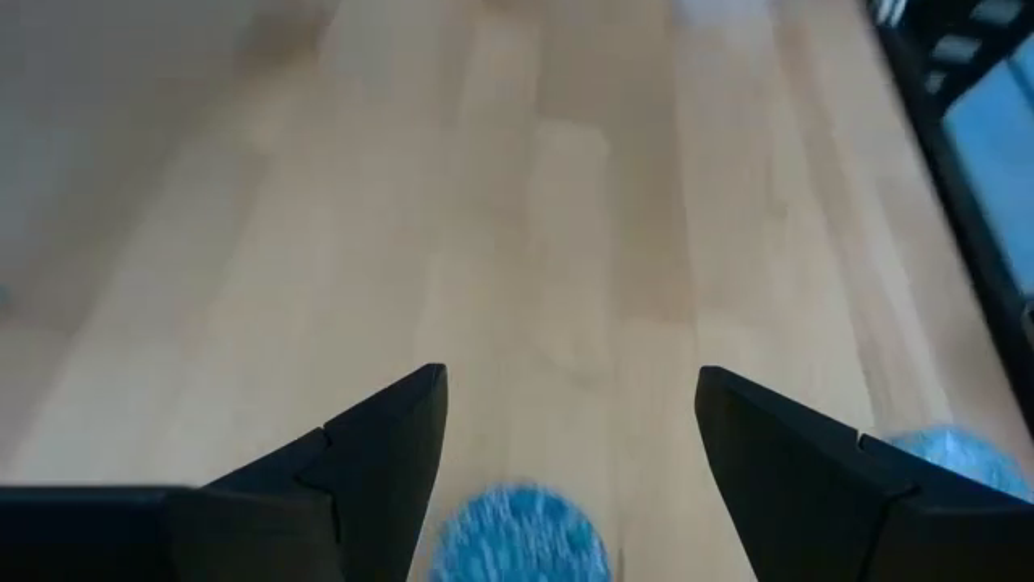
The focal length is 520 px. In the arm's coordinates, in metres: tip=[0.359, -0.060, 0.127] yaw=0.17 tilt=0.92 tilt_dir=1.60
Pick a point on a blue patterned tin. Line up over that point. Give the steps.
Blue patterned tin: at (517, 534)
Going straight down, the gripper lands at: (504, 487)
Error right in the image ≈ 0.005 m
Error up in the image ≈ -0.015 m
Image right, in the arm's axes = (cos(yaw), sin(yaw)) = (cos(0.17), sin(0.17)) = (0.986, 0.169)
Image up, in the arm's axes = (-sin(yaw), cos(yaw)) = (-0.169, 0.986)
Move = error right × image right + error up × image up = 0.005 × (0.986, 0.169) + (-0.015) × (-0.169, 0.986) = (0.007, -0.014) m
New position = tip + move = (0.359, -0.060) + (0.007, -0.014) = (0.366, -0.074) m
Length of the move = √(0.007² + (-0.014)²) = 0.016 m
Lined up before moving (within 0.02 m)? 0.016 < 0.02, so yes
